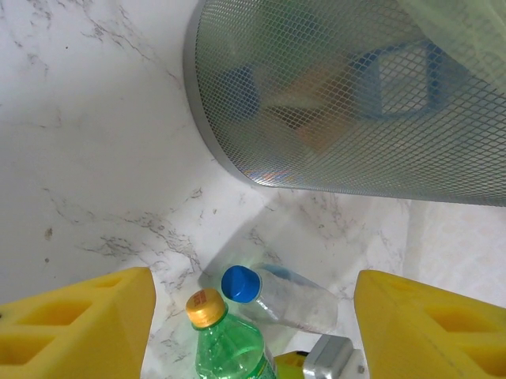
[request] Would the yellow cap near (206, 307) make it through a 3 inches-wide passage? Answer yes or no.
[reply] yes
